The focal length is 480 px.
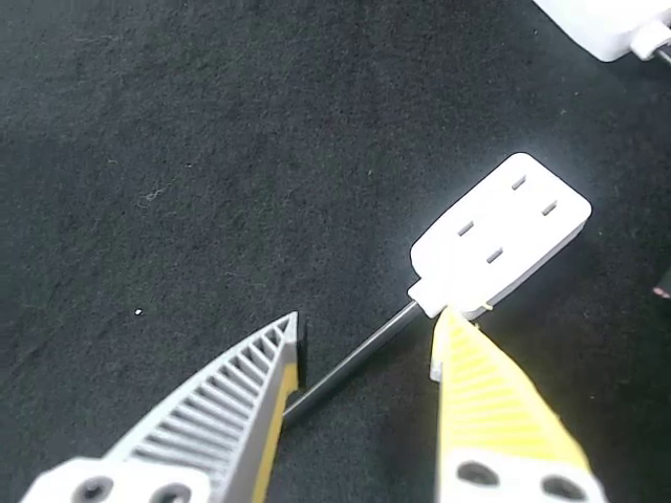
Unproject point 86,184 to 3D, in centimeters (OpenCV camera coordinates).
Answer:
(-10.6, -2.7, 21.3)

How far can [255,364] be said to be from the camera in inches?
4.44

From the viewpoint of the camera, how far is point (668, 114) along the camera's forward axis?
0.16 m

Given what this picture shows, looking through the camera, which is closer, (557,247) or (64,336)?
(557,247)

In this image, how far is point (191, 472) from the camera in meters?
0.08

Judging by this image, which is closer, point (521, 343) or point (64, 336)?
point (521, 343)

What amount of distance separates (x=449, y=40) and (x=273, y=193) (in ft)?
0.31

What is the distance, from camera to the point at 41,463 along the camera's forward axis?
6.87 inches

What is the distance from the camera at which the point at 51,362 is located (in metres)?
0.19

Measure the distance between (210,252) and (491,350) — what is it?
0.12 m

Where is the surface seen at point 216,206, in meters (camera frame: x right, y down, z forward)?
(-0.044, -0.016, 0.192)

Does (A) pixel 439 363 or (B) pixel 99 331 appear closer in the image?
(A) pixel 439 363

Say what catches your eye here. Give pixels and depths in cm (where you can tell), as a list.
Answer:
- white socket (501, 232): 14.2 cm
- thin cable (351, 362)

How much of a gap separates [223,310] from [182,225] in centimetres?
4.1

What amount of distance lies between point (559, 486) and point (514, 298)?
0.280 feet

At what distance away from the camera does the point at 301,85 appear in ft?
0.67

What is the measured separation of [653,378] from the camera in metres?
0.14

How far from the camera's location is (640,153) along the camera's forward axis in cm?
16.0
